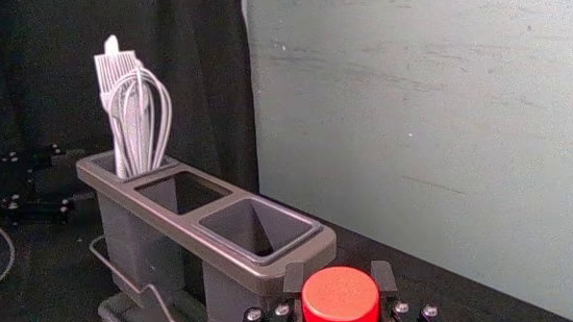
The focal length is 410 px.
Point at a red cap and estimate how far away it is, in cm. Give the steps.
Location: (339, 296)
Endpoints: (303, 313), (377, 313)
Size in pixels = 377 - 303 = 74 px
Physical size: about 2.4 cm
Depth = focal length * physical size / size in pixels = 410 * 2.4 / 74 = 13.3 cm
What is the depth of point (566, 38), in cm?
58.2
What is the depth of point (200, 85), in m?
0.984
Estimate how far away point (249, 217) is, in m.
0.280
